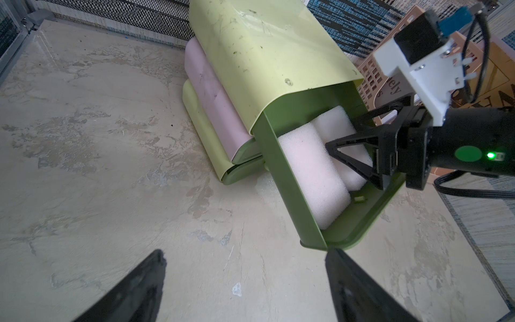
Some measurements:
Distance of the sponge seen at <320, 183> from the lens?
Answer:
Somewhere near 0.219 metres.
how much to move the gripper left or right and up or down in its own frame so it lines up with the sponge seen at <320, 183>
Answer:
It's 0.087 metres right and 0.039 metres down.
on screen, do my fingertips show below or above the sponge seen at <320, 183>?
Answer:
In the image, the fingertips are below the sponge seen at <320, 183>.
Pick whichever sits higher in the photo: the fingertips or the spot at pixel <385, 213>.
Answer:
The spot at pixel <385, 213> is higher in the photo.
